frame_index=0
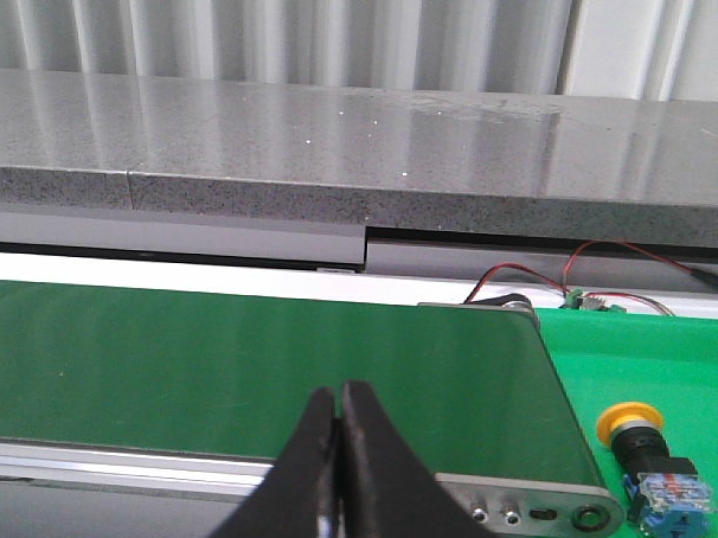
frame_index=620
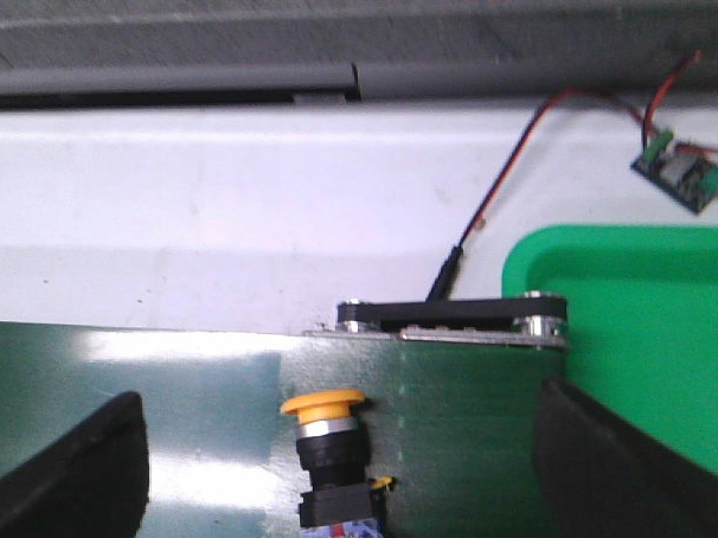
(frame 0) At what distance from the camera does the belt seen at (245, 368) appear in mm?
324

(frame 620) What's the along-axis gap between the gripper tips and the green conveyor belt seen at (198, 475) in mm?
127

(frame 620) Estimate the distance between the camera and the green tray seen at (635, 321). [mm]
338

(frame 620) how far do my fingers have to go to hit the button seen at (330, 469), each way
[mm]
left 6; down 101; forward 112

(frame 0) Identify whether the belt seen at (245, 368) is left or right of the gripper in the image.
left

